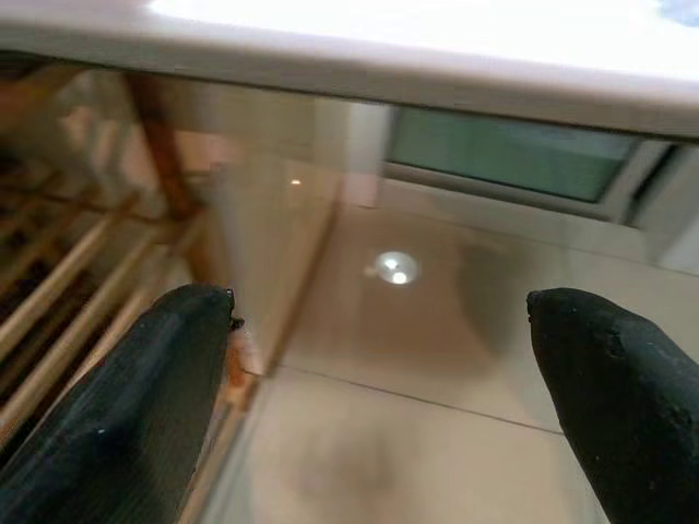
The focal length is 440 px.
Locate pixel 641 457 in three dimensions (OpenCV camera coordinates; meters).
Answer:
(0.043, 0.029, 0.064)

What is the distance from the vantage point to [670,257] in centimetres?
90.7

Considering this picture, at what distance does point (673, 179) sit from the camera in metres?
0.881

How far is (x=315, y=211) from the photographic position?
847mm

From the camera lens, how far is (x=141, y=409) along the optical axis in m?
0.061

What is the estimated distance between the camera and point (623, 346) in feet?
0.231

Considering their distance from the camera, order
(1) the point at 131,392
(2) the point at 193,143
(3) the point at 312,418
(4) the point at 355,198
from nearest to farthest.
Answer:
(1) the point at 131,392 → (2) the point at 193,143 → (3) the point at 312,418 → (4) the point at 355,198

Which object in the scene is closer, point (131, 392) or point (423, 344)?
point (131, 392)

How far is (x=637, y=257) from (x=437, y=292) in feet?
1.723

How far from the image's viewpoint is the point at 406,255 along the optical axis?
0.952 m

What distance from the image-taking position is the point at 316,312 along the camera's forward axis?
2.799 feet

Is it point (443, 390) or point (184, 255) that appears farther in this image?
point (443, 390)

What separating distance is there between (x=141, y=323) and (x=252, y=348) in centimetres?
66.6

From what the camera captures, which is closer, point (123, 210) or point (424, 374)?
point (123, 210)

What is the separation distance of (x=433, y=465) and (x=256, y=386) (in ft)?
1.103

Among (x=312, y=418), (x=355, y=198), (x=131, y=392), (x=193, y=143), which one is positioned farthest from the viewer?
(x=355, y=198)

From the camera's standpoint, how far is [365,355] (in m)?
0.819

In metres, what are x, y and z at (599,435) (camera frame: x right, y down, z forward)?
(0.042, 0.030, 0.074)

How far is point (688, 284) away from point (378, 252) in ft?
2.320

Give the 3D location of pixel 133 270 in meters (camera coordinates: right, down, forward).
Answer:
(-0.201, 0.011, 0.410)

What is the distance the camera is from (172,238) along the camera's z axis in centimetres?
41.7

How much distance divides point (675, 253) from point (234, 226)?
90.5cm

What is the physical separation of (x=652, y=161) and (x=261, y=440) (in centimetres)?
94.3
